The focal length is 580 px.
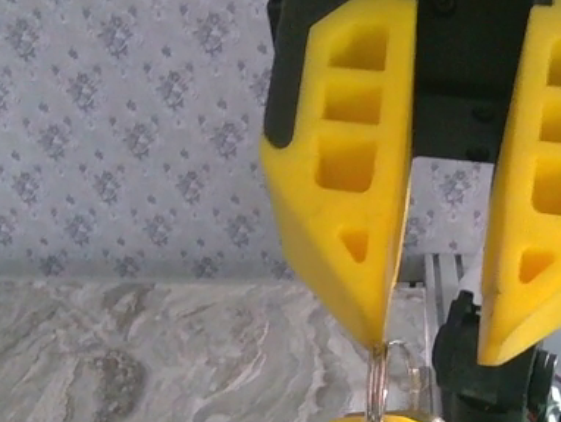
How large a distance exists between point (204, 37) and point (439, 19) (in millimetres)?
598

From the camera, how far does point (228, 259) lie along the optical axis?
83.3cm

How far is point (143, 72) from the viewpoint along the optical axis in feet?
2.402

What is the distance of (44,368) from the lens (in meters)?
0.637

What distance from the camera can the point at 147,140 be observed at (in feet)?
2.536

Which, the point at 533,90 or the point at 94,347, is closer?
the point at 533,90

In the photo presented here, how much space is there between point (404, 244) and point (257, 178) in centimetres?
21.4

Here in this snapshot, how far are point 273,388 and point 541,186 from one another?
509mm

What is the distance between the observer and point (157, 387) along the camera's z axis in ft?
1.945

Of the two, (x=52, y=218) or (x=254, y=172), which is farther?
(x=52, y=218)

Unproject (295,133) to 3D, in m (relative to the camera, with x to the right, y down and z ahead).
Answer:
(0.003, -0.014, 0.104)

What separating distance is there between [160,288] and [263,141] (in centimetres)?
67.4

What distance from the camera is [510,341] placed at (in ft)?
0.292

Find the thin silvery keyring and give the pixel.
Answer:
(382, 381)

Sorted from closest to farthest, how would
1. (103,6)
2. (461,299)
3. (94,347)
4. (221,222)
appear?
(461,299), (94,347), (103,6), (221,222)

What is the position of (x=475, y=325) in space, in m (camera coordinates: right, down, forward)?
(0.141, 0.083, 0.401)

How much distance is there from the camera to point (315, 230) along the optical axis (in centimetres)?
9.8

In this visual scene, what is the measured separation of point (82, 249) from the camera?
0.871 m
